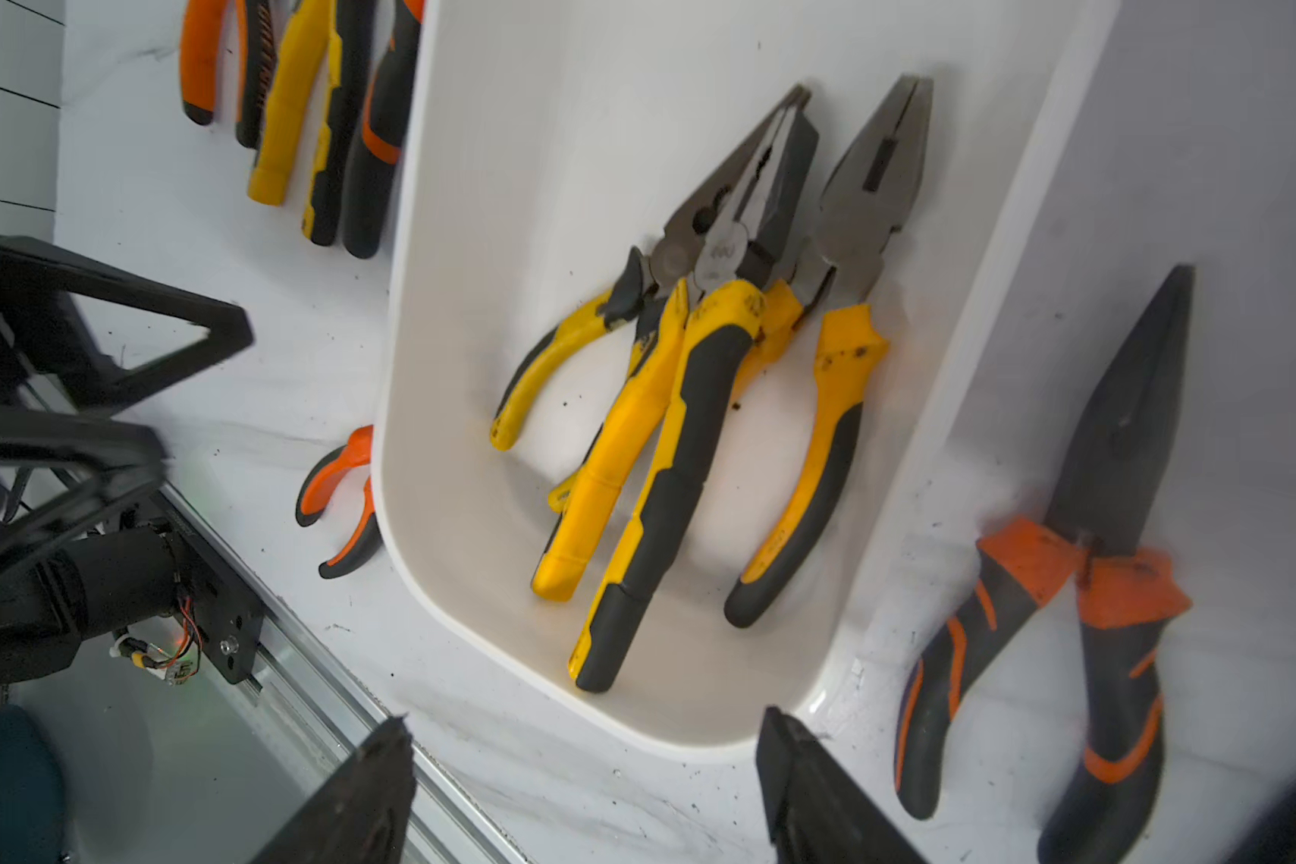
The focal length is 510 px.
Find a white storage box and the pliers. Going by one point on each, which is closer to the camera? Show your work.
White storage box: pixel (581, 108), depth: about 20.4 cm
Pliers: pixel (1087, 538), depth: about 13.8 cm
Compare the depths: 13.8 < 20.4
Closer: pliers
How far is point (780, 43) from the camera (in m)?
0.169
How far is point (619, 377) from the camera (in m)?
0.209
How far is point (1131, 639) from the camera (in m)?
0.134
